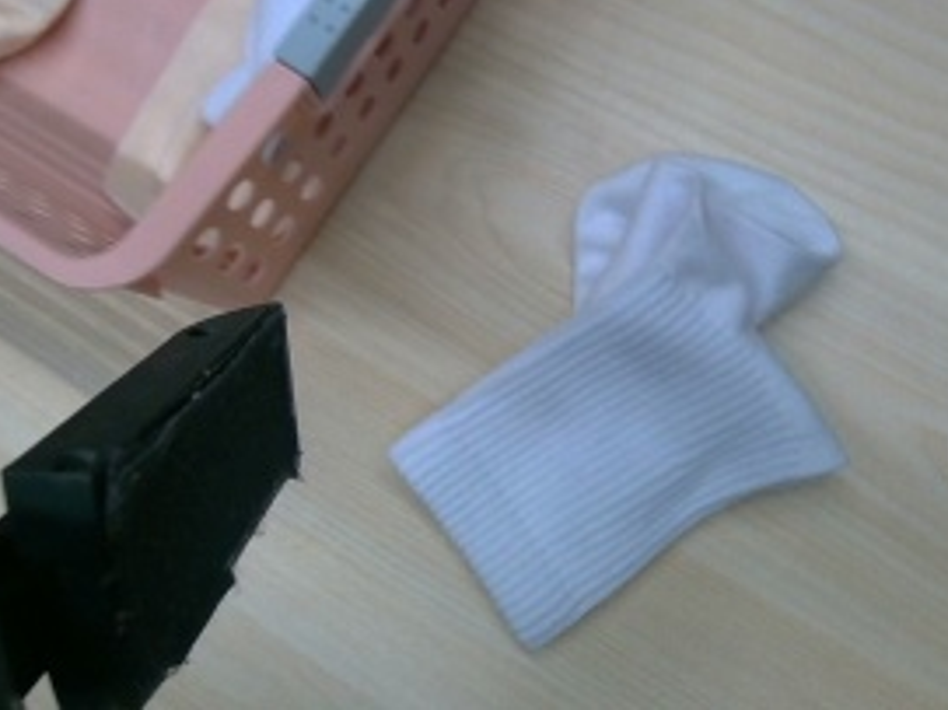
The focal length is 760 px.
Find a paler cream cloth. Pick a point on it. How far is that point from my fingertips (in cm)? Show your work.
Where the fingertips would meet: pixel (615, 334), depth ≈ 11.2 cm
Paler cream cloth: pixel (645, 417), depth ≈ 21.9 cm
Ahead = object depth − fingertip depth = 21.9 − 11.2 = 10.7 cm
Right of the fingertips ≈ 1.7 cm
Down from the fingertips ≈ 3.0 cm
Distance = √(ahead² + right² + down²) = √(10.7² + 1.7² + 3.0²) = 11.2 cm
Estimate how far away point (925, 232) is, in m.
0.240
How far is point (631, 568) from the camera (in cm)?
21.7
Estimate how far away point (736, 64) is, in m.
0.256
